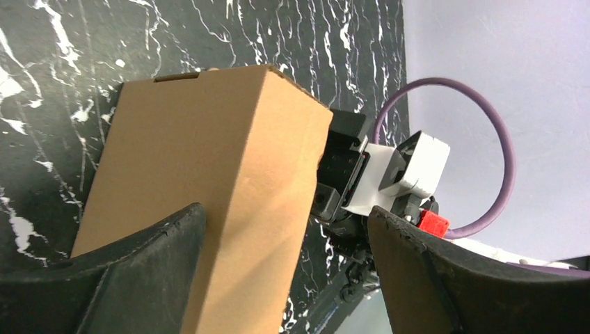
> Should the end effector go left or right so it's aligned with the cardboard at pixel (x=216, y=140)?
left
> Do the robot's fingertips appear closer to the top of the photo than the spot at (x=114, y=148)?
no
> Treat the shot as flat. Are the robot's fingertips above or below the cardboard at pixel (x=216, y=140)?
below
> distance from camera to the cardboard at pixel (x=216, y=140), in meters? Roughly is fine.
0.16m
